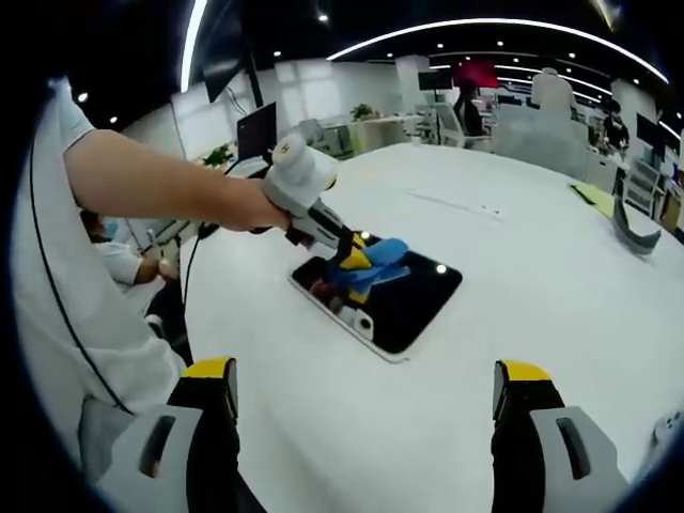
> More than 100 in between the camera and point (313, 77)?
yes
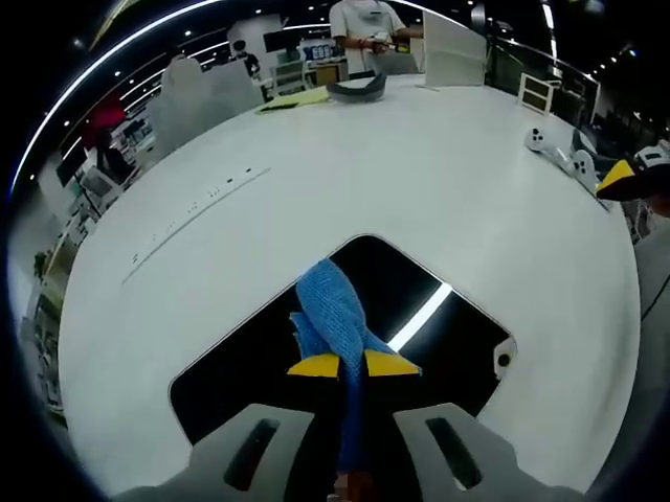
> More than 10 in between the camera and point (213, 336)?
no
